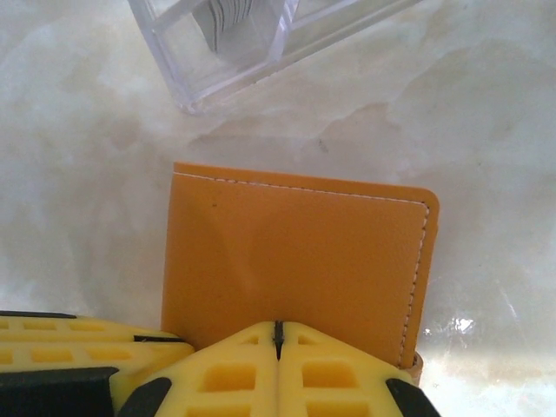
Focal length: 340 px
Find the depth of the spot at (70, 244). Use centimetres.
12.4 cm, roughly.
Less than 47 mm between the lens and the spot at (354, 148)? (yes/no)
No
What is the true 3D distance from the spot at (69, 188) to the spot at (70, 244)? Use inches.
Straight line: 0.8 in.
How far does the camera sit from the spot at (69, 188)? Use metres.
0.120 m or so.
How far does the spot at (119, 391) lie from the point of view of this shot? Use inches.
Somewhere near 2.6 in.
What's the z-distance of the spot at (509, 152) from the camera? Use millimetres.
Estimated at 92 mm.
